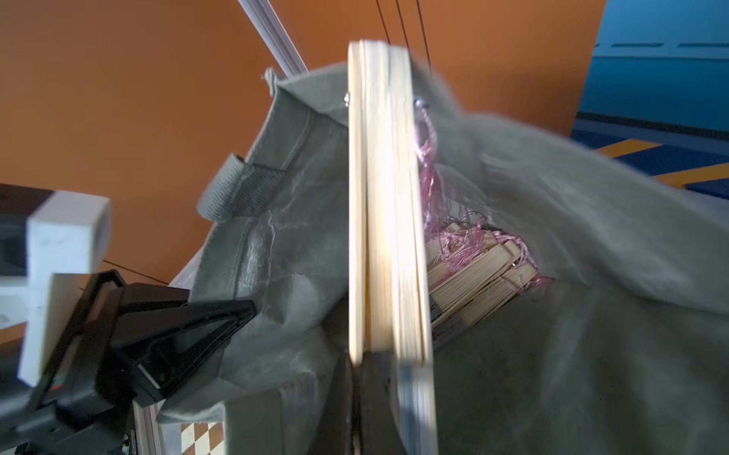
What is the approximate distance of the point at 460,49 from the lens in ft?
1.170

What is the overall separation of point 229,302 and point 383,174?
155 millimetres

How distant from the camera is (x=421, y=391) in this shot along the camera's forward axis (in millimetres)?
81

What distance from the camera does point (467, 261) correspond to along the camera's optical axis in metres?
0.321

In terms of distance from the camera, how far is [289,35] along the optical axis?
0.619m

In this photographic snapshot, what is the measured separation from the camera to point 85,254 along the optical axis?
12.6 centimetres

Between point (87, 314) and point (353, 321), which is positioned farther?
point (87, 314)

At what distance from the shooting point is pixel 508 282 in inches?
12.19

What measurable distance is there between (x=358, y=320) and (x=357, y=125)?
6.6 cm

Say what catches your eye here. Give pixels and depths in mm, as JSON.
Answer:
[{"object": "pale bamboo folding fan", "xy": [386, 196], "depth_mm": 91}]

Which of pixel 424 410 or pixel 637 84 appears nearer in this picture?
pixel 424 410

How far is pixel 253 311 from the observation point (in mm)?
191

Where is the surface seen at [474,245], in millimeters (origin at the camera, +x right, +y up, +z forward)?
(147, -26, 320)

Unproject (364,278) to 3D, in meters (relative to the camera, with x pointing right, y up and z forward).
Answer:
(0.003, -0.018, 0.089)

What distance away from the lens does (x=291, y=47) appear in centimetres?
63.6

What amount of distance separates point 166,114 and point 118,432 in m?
0.597

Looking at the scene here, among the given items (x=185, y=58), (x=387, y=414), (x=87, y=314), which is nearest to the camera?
(x=387, y=414)
